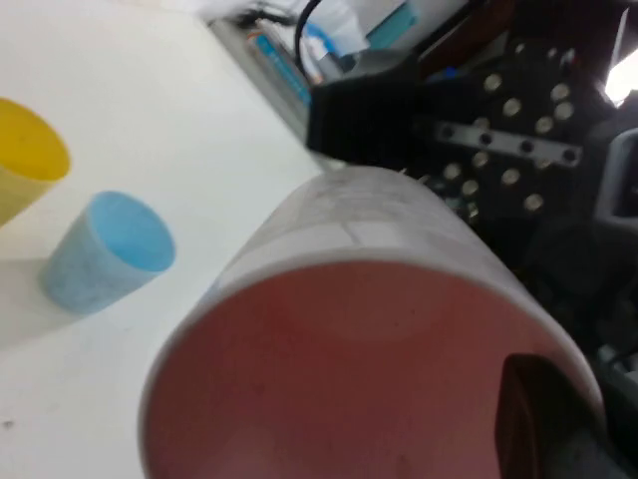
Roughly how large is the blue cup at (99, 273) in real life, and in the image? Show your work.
Actual size ~ 10.5 cm
Edges: (71, 311), (149, 208)
Size in the image = sqrt((149 - 71)**2 + (311 - 208)**2) = 129 px
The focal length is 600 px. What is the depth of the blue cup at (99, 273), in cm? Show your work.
Depth = focal length * actual size / size in the image = 600 * 10.5 / 129 = 48.8 cm
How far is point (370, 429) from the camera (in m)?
0.169
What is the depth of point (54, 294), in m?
0.481
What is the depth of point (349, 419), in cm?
17.1
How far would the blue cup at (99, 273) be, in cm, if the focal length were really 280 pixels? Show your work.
Depth = focal length * actual size / size in the image = 280 * 10.5 / 129 = 22.8 cm
